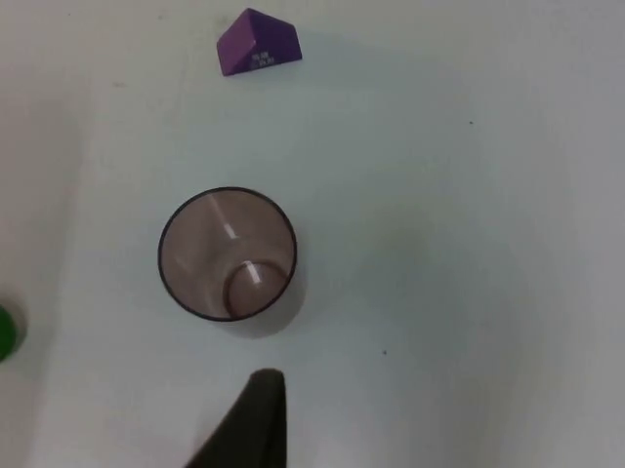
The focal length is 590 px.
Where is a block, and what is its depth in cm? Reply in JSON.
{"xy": [259, 41], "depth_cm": 41.6}
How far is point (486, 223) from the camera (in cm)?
39.5
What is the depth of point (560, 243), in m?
0.389
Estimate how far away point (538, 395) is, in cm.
36.2
